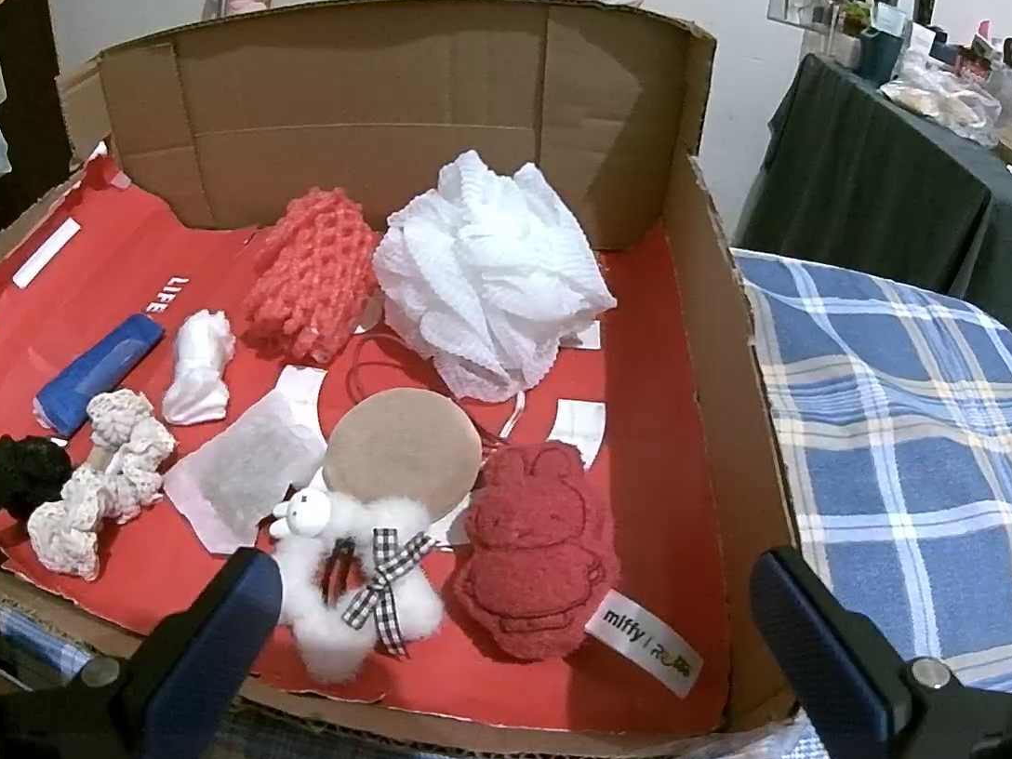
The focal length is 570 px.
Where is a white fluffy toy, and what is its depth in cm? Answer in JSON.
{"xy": [364, 595], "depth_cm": 14.9}
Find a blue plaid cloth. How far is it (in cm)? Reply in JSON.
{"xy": [978, 451], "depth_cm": 21.1}
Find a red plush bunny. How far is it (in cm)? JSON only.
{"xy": [540, 563], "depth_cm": 14.6}
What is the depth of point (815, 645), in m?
0.077
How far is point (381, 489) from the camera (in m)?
0.182
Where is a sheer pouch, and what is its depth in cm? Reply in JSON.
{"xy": [247, 474], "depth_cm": 18.0}
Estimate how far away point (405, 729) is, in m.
0.113
